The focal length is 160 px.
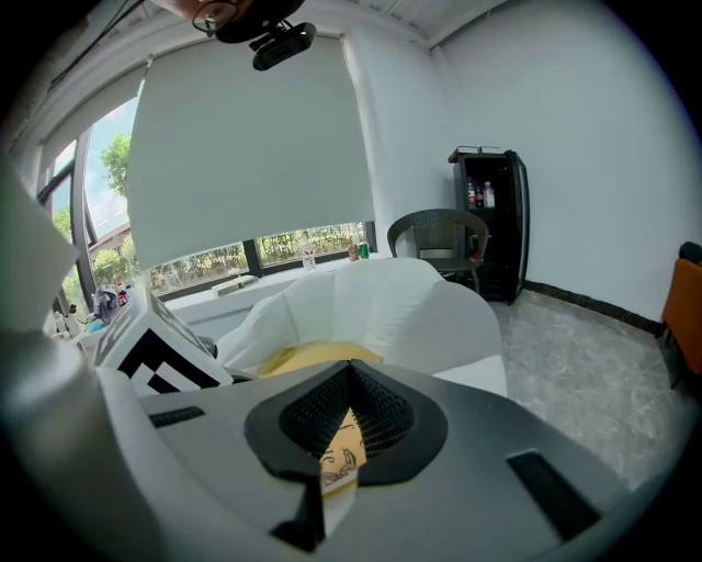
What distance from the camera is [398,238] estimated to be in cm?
104.6

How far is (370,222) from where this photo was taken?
125.8 centimetres

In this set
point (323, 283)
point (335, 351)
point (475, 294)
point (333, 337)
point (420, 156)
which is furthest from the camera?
point (420, 156)

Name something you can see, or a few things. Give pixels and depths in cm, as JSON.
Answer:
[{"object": "seat", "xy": [384, 303], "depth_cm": 56.3}]

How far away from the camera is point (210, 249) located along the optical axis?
0.812 meters

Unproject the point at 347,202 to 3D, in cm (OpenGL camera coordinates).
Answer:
(-2.2, 52.6, -107.2)

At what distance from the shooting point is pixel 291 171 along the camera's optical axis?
2.922ft

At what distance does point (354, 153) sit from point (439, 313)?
1.171m

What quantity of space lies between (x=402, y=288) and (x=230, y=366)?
0.635 metres

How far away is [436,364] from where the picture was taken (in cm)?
30.9

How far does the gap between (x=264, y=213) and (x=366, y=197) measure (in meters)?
0.700

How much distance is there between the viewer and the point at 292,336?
24.13 inches

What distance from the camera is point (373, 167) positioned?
1.040 metres

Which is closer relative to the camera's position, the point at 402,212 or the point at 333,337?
the point at 333,337

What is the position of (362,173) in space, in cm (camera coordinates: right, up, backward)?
(8.7, 75.1, -106.2)

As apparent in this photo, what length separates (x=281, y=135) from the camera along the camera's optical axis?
0.803 m

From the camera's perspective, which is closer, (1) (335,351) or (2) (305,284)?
(1) (335,351)

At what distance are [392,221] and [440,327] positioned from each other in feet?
2.881
